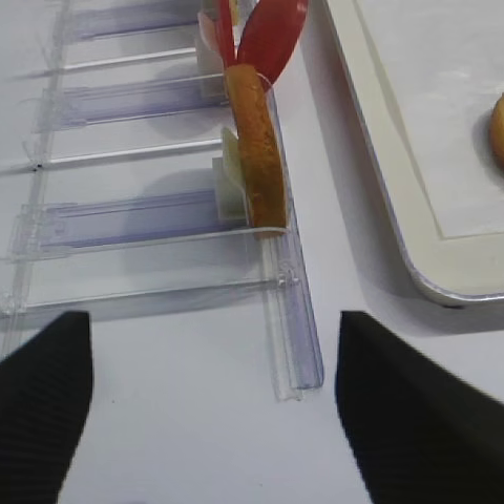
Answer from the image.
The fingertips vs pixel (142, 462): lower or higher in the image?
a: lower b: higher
b: higher

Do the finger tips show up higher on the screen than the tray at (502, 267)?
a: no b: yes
a: no

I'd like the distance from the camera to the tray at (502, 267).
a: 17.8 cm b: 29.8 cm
b: 29.8 cm

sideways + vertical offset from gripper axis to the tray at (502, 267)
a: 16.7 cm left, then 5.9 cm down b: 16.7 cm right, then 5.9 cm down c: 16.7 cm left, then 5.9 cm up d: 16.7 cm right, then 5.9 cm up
b: 16.7 cm right, then 5.9 cm down

